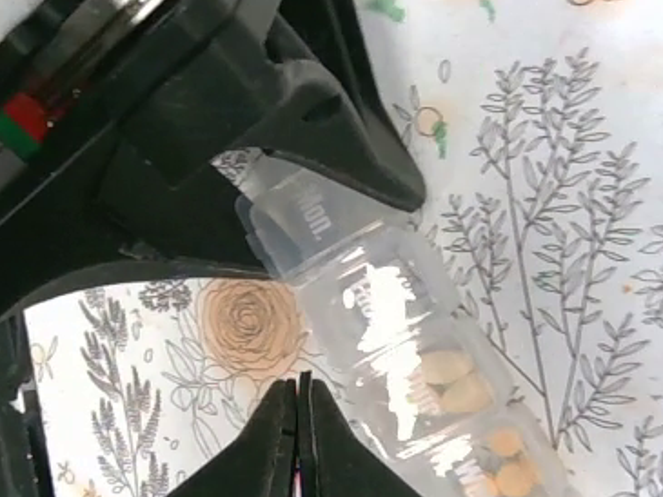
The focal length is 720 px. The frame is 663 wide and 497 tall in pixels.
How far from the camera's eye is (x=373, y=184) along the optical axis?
177 mm

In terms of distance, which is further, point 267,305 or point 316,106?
point 267,305

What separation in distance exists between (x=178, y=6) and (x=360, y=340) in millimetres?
145

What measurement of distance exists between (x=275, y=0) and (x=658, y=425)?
151 millimetres

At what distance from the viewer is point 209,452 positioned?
0.825 feet

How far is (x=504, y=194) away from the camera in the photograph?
0.203 meters

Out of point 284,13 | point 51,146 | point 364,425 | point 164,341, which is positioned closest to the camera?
point 51,146

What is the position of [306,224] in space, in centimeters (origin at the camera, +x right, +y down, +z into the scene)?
(-0.8, -0.7, 21.5)

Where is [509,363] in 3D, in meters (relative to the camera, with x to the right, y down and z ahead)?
(0.051, 0.033, 0.205)

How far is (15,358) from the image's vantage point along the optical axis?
29.5 centimetres

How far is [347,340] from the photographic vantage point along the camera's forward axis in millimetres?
222

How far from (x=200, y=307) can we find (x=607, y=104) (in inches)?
5.64

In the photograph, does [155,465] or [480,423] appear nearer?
[480,423]

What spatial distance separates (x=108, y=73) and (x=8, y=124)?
0.61 inches

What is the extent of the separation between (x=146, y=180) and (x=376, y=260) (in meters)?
0.074

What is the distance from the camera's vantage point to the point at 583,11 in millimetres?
191

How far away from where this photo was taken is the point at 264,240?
209mm

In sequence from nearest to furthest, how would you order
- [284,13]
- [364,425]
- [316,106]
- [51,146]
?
[51,146], [316,106], [284,13], [364,425]

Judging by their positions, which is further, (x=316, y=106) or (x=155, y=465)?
(x=155, y=465)

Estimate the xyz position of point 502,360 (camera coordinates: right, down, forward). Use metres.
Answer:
(0.049, 0.032, 0.205)

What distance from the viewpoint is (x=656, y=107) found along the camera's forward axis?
18.5 centimetres

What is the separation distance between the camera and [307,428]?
0.111 metres

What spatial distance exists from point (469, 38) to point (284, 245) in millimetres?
78
